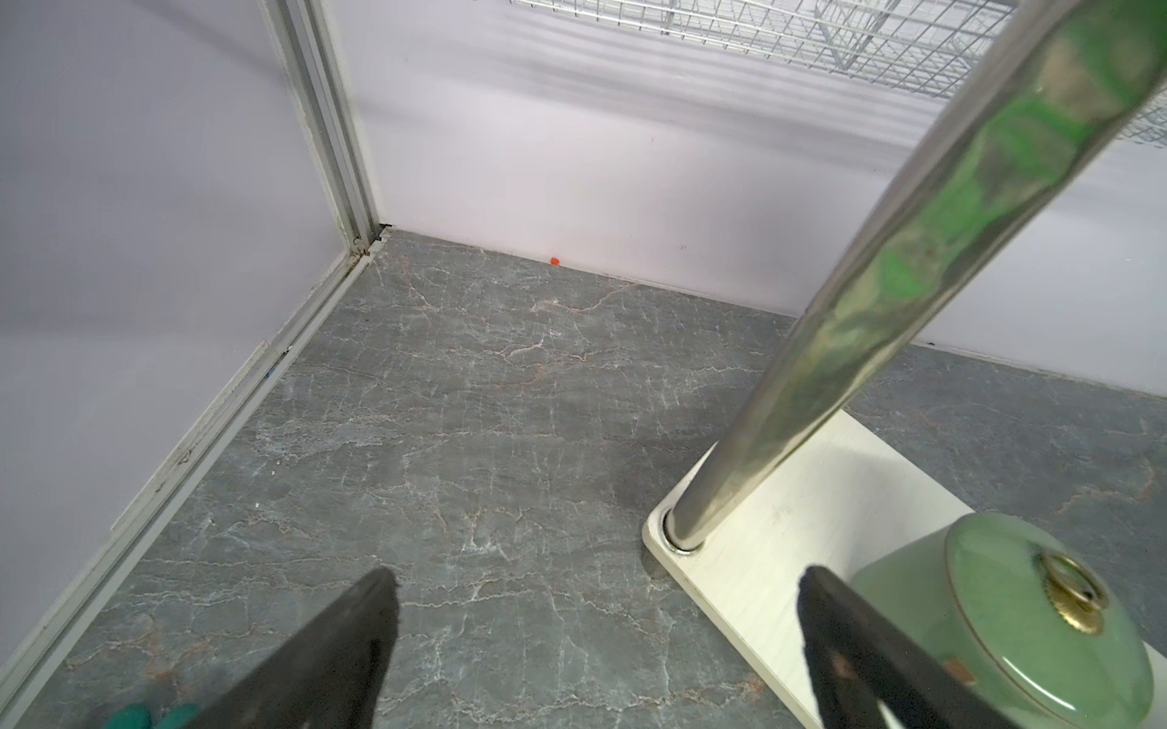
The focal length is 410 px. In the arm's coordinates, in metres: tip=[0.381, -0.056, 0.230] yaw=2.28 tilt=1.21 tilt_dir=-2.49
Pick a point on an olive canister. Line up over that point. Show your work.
Olive canister: pixel (1012, 624)
Spot straight below the gripper: (536, 692)
Gap right in the image: about 0.187 m
Gap up in the image: about 0.011 m
Image right, in the arm's axes = (cos(yaw), sin(yaw)) = (cos(2.28), sin(2.28)) = (-0.651, 0.759)
Image up, in the arm's axes = (-sin(yaw), cos(yaw)) = (-0.759, -0.651)
Move = gap right * image right + gap up * image up = 0.187 * (-0.651, 0.759) + 0.011 * (-0.759, -0.651) = (-0.130, 0.135) m
Target = tip + move = (0.381, -0.056) + (-0.130, 0.135) = (0.251, 0.079) m
Distance to move = sqrt((-0.130)^2 + 0.135^2) = 0.187 m
Already lined up (within 0.02 m)? 0.187 >= 0.02, so no
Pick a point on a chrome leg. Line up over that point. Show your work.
Chrome leg: pixel (884, 283)
Spot straight below the gripper: (536, 692)
Gap right in the image: about 0.074 m
Gap up in the image: about 0.063 m
Image right, in the arm's axes = (cos(yaw), sin(yaw)) = (cos(2.28), sin(2.28)) = (-0.651, 0.759)
Image up, in the arm's axes = (-sin(yaw), cos(yaw)) = (-0.759, -0.651)
Move = gap right * image right + gap up * image up = 0.074 * (-0.651, 0.759) + 0.063 * (-0.759, -0.651) = (-0.096, 0.015) m
Target = tip + move = (0.381, -0.056) + (-0.096, 0.015) = (0.285, -0.041) m
Distance to move = sqrt((-0.096)^2 + 0.015^2) = 0.097 m
Already lined up (within 0.02 m)? 0.097 >= 0.02, so no
